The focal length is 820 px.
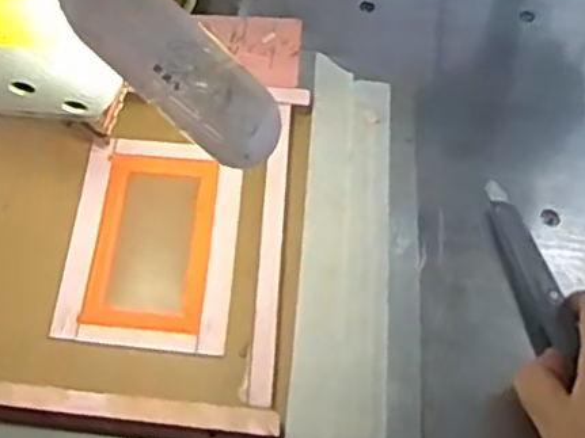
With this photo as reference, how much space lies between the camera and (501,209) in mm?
480

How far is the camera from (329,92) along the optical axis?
50.6 centimetres

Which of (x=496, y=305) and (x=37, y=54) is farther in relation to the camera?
(x=496, y=305)

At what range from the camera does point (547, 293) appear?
17.82 inches

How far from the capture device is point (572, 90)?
0.52 metres

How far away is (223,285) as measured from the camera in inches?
17.78

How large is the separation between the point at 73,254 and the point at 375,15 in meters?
0.25

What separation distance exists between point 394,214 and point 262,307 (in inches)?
3.85

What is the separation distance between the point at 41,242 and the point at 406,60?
253mm

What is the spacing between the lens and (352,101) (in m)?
0.50

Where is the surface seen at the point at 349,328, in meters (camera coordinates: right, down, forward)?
(0.028, 0.056, 0.443)

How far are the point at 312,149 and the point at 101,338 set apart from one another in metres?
0.16

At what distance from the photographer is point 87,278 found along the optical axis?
0.45 m

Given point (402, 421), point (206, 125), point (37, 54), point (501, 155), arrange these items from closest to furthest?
point (206, 125), point (37, 54), point (402, 421), point (501, 155)

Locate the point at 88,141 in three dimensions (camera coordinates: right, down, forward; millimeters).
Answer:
(-123, -47, 486)

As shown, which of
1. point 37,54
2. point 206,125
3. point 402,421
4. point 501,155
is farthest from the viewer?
point 501,155

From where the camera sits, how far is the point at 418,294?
18.04 inches

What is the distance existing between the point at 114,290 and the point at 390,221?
158mm

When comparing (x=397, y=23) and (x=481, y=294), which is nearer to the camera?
(x=481, y=294)

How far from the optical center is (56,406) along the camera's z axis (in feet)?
1.34

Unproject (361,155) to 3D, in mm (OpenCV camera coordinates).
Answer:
(40, -39, 490)

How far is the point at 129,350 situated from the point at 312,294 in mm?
101

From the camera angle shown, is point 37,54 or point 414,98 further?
point 414,98
